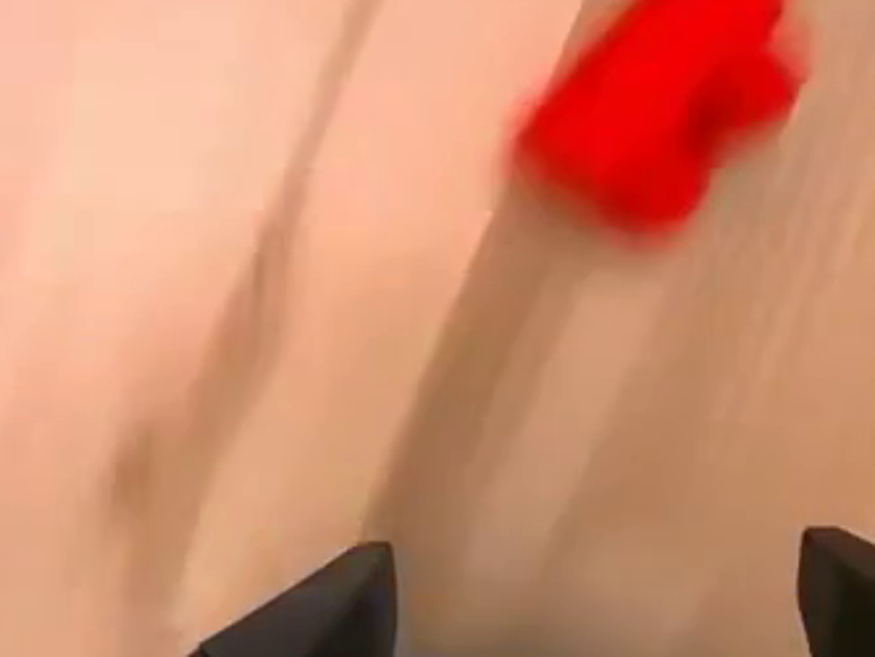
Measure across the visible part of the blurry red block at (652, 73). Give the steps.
Physical size ≈ 3.7 cm
Edge pixels: (607, 31), (726, 143)
Size in the image = √((726 - 607)² + (143 - 31)²) = 163 px
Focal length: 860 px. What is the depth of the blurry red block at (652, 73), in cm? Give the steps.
Depth = focal length × physical size / size in the image = 860 × 3.7 / 163 = 19.5 cm
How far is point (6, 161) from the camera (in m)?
0.176
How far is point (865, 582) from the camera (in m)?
0.087
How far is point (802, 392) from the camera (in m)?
0.234
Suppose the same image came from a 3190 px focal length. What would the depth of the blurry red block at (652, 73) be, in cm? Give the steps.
Depth = focal length × physical size / size in the image = 3190 × 3.7 / 163 = 72.4 cm
